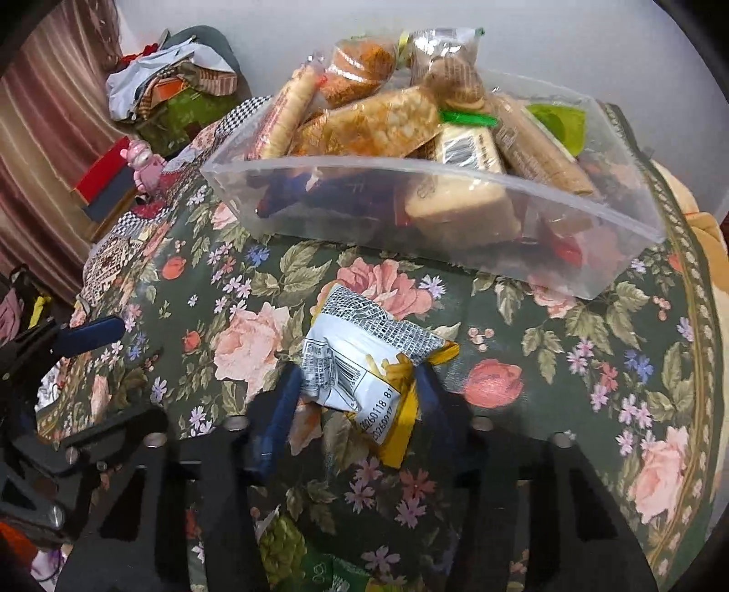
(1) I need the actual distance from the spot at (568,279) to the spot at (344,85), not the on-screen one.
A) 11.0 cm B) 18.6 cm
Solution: B
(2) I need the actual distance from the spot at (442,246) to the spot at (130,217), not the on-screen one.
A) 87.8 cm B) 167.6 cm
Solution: A
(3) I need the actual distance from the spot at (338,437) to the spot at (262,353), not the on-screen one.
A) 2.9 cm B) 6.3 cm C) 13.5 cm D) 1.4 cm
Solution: B
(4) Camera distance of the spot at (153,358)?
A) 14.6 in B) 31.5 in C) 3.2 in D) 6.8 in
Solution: D
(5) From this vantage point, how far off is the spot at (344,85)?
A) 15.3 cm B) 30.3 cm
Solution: A
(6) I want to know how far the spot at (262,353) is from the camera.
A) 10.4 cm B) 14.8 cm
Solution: B
